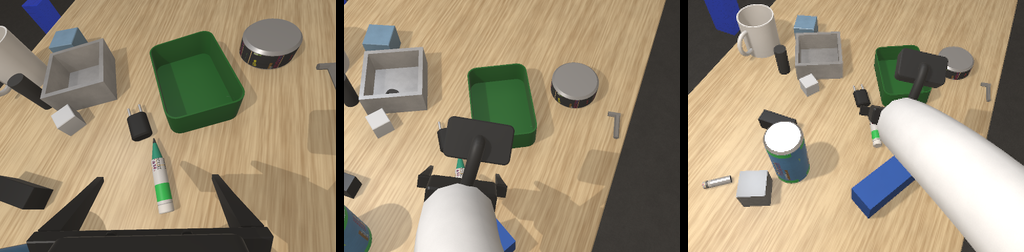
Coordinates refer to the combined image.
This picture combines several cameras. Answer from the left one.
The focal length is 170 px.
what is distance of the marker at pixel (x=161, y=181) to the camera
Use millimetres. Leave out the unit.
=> 207
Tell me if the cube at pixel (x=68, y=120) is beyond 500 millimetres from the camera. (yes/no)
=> no
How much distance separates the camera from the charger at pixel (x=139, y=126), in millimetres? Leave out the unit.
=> 248
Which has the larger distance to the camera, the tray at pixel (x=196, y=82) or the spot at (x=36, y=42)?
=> spot at (x=36, y=42)
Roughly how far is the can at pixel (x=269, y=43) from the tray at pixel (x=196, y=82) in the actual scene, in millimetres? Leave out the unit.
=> 122
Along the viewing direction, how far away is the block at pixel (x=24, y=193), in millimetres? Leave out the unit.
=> 216
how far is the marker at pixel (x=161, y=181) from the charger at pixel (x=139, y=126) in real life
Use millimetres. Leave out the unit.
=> 87
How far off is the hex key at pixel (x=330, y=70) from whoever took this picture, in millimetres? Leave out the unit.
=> 248
